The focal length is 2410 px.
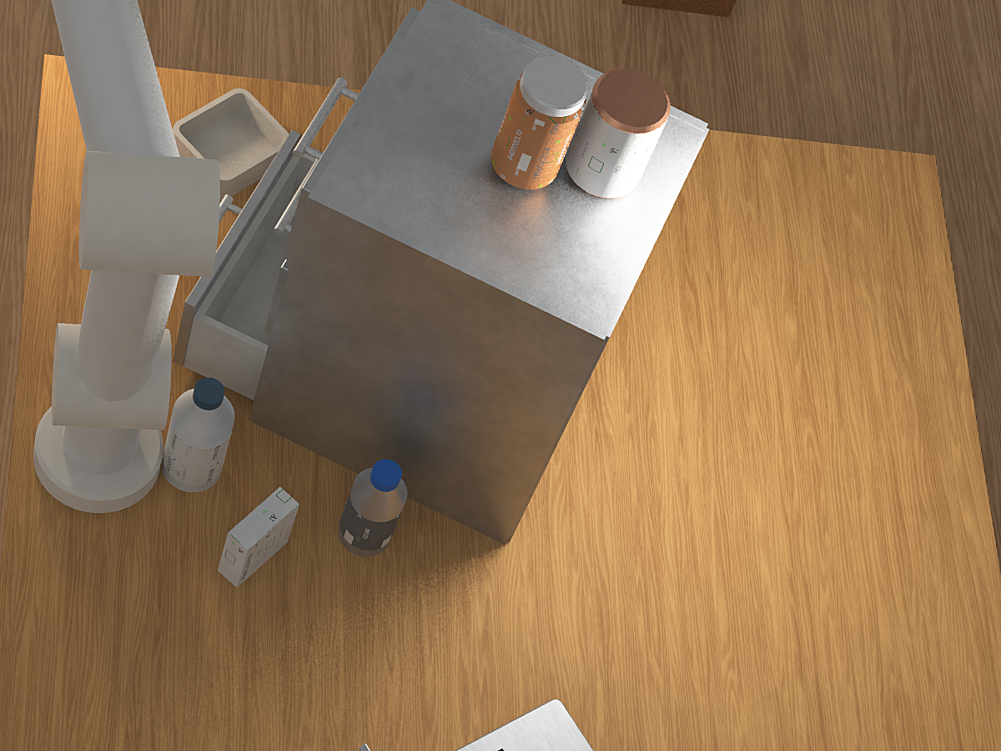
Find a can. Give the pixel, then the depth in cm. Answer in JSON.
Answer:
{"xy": [617, 133], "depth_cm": 218.3}

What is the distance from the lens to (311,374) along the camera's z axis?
2.415 m

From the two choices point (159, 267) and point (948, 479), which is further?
point (948, 479)

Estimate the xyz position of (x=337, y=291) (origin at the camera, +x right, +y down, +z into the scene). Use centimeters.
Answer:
(-15.5, -8.0, 228.8)

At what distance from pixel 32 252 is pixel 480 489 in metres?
0.554

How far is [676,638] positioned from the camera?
2.508 m

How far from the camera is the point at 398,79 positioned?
7.506ft

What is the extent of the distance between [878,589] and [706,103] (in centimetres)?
146.5

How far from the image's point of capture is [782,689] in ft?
8.217

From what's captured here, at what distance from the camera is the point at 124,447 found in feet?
7.837

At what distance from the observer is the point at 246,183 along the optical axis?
2677mm

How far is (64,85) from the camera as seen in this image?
2.701 meters

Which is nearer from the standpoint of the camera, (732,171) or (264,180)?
(264,180)

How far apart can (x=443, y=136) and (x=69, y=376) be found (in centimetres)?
41.9

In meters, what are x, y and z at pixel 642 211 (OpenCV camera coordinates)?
(0.134, -0.154, 2.271)

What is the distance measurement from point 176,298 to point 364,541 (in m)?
0.357

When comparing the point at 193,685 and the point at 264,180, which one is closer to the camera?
the point at 193,685

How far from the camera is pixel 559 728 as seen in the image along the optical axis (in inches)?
94.95

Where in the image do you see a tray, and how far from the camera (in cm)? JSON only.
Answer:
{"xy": [232, 138], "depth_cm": 271.1}
